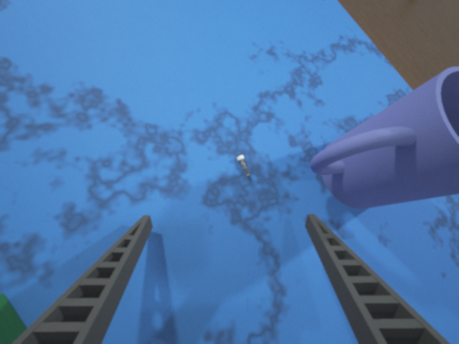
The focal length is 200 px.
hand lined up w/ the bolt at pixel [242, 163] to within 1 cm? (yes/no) no
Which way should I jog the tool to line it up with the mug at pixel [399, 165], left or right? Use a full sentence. Horizontally, the mug at pixel [399, 165] is offset from the gripper to the right.
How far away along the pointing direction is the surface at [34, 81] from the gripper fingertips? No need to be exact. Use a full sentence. Along the tool axis, the surface at [34, 81] sits beyond the tool tip by 6 cm.
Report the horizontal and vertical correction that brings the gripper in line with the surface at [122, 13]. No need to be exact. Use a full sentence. For a straight-on approach to the surface at [122, 13], shift the end effector 10 cm to the left and 13 cm up.
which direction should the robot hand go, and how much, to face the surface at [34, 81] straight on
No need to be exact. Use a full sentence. The horizontal and vertical correction to target the surface at [34, 81] is 14 cm to the left and 8 cm up.
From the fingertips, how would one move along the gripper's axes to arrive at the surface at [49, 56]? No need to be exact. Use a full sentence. The arm brings its fingertips to the surface at [49, 56] by translating the gripper 14 cm to the left, 10 cm up and 8 cm forward.
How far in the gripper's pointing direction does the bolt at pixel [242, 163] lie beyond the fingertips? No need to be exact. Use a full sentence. The forward offset of the bolt at pixel [242, 163] from the gripper's fingertips along the tool axis is 4 cm.
